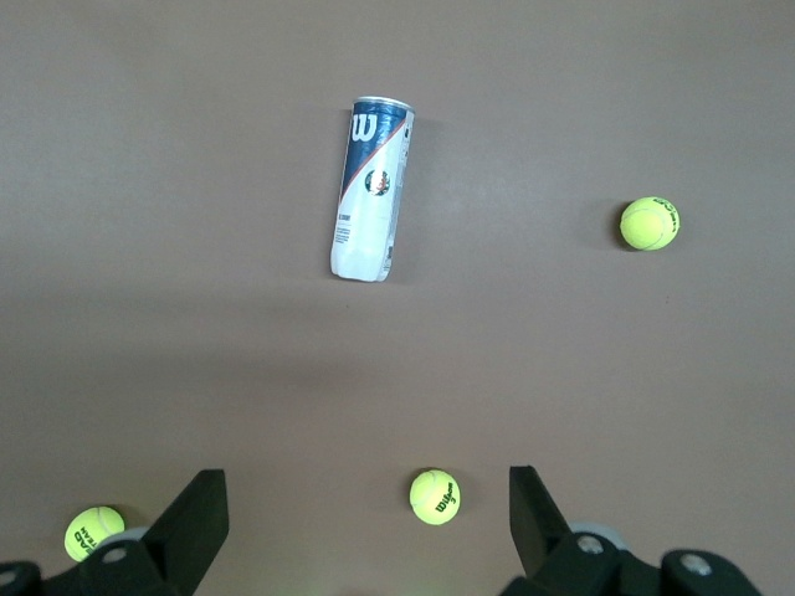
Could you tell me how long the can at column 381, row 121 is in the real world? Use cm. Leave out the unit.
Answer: 20.9
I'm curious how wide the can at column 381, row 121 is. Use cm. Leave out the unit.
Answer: 7.0
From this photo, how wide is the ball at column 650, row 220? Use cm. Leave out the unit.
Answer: 6.8
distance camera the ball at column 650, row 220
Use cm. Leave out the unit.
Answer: 57.7
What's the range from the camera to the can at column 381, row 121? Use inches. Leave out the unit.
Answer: 21.4
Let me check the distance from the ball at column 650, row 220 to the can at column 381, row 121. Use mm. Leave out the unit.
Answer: 342
